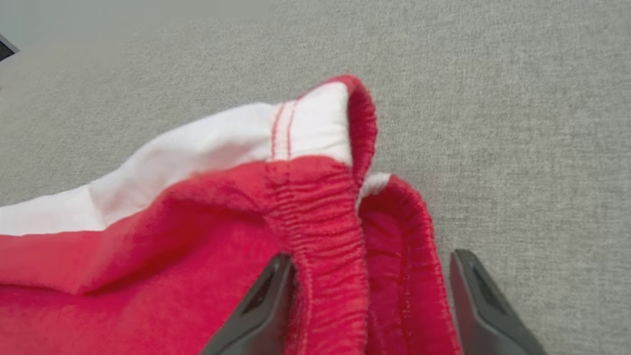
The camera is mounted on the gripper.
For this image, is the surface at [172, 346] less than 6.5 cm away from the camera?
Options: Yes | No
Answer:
No
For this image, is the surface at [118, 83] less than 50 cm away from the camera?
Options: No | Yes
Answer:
Yes
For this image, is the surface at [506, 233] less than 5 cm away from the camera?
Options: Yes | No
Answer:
No
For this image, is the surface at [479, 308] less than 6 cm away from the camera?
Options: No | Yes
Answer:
No
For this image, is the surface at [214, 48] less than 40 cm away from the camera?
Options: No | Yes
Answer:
Yes
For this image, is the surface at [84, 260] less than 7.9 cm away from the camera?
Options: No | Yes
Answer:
No
